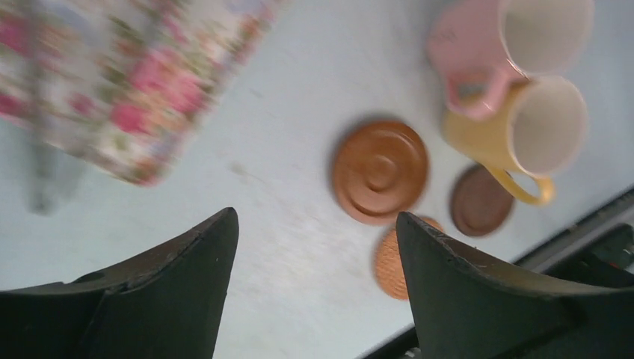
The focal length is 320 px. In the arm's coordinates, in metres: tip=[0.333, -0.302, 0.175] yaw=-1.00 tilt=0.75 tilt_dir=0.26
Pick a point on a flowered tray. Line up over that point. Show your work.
Flowered tray: at (141, 59)
Spot straight below the gripper: (269, 168)
Error right in the picture: about -0.102 m
Error up in the picture: about 0.095 m
Picture right, in the arm's axes = (cos(yaw), sin(yaw)) = (cos(-1.00), sin(-1.00)) = (0.540, -0.841)
Picture up, in the arm's axes = (-sin(yaw), cos(yaw)) = (0.841, 0.540)
Move = error right * picture right + error up * picture up = -0.102 * (0.540, -0.841) + 0.095 * (0.841, 0.540) = (0.025, 0.137) m
Target = tip + move = (0.333, -0.302) + (0.025, 0.137) = (0.358, -0.165) m
Length of the move = sqrt(0.025^2 + 0.137^2) = 0.139 m
Already lined up (within 0.02 m)? 0.139 >= 0.02, so no
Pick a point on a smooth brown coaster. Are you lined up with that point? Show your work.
Smooth brown coaster: at (381, 162)
Spot straight below the gripper: (269, 168)
Error right in the picture: about 0.113 m
Error up in the picture: about 0.002 m
Picture right, in the arm's axes = (cos(yaw), sin(yaw)) = (cos(-1.00), sin(-1.00)) = (0.540, -0.841)
Picture up, in the arm's axes = (-sin(yaw), cos(yaw)) = (0.841, 0.540)
Move = error right * picture right + error up * picture up = 0.113 * (0.540, -0.841) + 0.002 * (0.841, 0.540) = (0.063, -0.094) m
Target = tip + move = (0.333, -0.302) + (0.063, -0.094) = (0.396, -0.396) m
Length of the move = sqrt(0.063^2 + (-0.094)^2) = 0.113 m
Lined up (within 0.02 m)? 0.113 >= 0.02, so no
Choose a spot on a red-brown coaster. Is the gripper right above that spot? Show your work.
Red-brown coaster: at (388, 267)
Spot straight below the gripper: (269, 168)
Error right in the picture: about 0.128 m
Error up in the picture: about -0.117 m
Picture right, in the arm's axes = (cos(yaw), sin(yaw)) = (cos(-1.00), sin(-1.00)) = (0.540, -0.841)
Picture up, in the arm's axes = (-sin(yaw), cos(yaw)) = (0.841, 0.540)
Move = error right * picture right + error up * picture up = 0.128 * (0.540, -0.841) + (-0.117) * (0.841, 0.540) = (-0.029, -0.171) m
Target = tip + move = (0.333, -0.302) + (-0.029, -0.171) = (0.304, -0.473) m
Length of the move = sqrt((-0.029)^2 + (-0.171)^2) = 0.173 m
Lined up (within 0.02 m)? 0.173 >= 0.02, so no
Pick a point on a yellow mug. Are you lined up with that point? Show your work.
Yellow mug: at (527, 141)
Spot straight below the gripper: (269, 168)
Error right in the picture: about 0.227 m
Error up in the picture: about 0.026 m
Picture right, in the arm's axes = (cos(yaw), sin(yaw)) = (cos(-1.00), sin(-1.00)) = (0.540, -0.841)
Picture up, in the arm's axes = (-sin(yaw), cos(yaw)) = (0.841, 0.540)
Move = error right * picture right + error up * picture up = 0.227 * (0.540, -0.841) + 0.026 * (0.841, 0.540) = (0.144, -0.177) m
Target = tip + move = (0.333, -0.302) + (0.144, -0.177) = (0.477, -0.479) m
Length of the move = sqrt(0.144^2 + (-0.177)^2) = 0.228 m
Lined up (within 0.02 m)? 0.228 >= 0.02, so no
